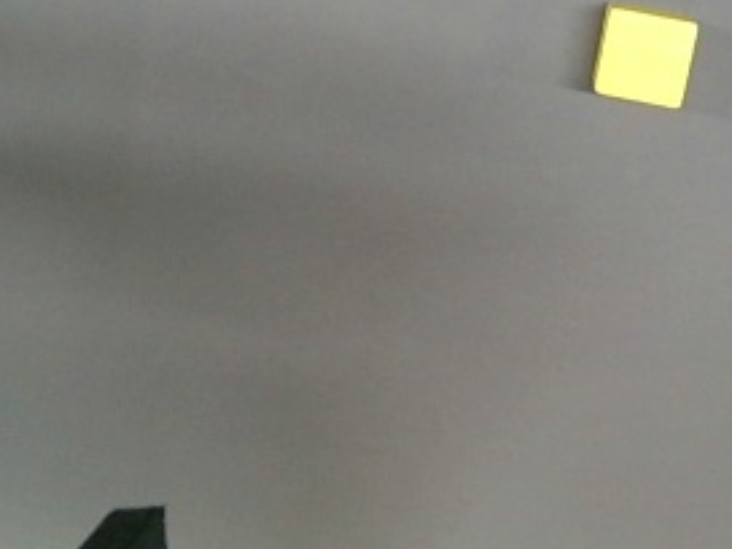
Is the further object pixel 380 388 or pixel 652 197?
pixel 380 388

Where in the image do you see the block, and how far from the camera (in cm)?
(644, 57), 55.1 cm

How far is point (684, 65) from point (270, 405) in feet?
1.15

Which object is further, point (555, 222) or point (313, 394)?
point (313, 394)

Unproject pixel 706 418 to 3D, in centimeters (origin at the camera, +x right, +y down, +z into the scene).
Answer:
(21.8, 9.4, 66.0)

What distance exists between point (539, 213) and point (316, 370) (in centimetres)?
18.0

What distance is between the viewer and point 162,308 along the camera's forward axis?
0.71m

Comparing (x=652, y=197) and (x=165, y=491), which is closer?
(x=652, y=197)

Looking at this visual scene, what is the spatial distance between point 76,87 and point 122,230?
3.70 inches

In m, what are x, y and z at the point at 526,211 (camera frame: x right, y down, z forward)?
(0.099, -0.039, 0.640)

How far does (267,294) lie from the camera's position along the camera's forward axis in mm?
692

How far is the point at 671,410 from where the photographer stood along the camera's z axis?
664 millimetres

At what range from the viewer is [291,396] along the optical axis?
71.2 cm

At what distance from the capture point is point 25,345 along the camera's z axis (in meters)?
0.74

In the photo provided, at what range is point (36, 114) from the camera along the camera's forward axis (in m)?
0.68

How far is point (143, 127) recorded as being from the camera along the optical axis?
0.67 metres

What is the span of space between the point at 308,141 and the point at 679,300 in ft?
0.82

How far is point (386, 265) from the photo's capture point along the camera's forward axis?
669 millimetres
